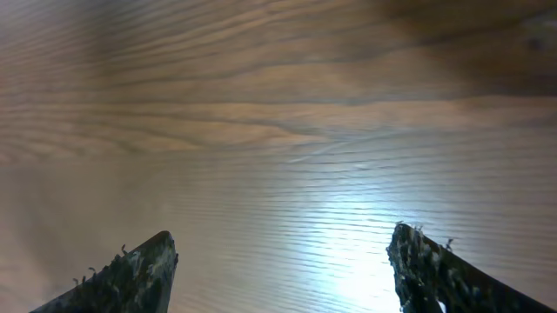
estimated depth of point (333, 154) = 17.9cm
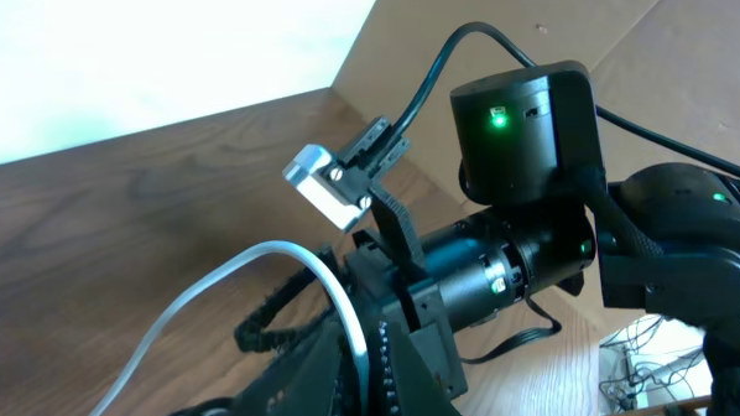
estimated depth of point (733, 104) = 62.1cm
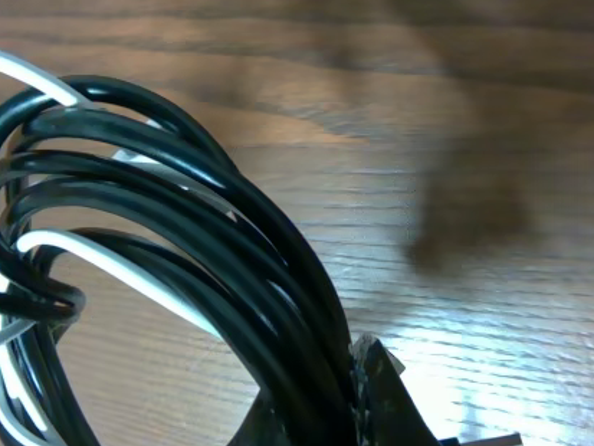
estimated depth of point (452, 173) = 13.4cm
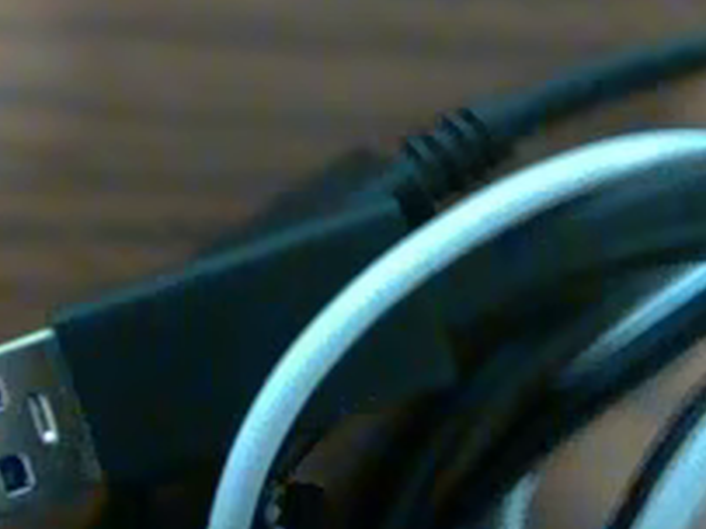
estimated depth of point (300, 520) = 8.7cm
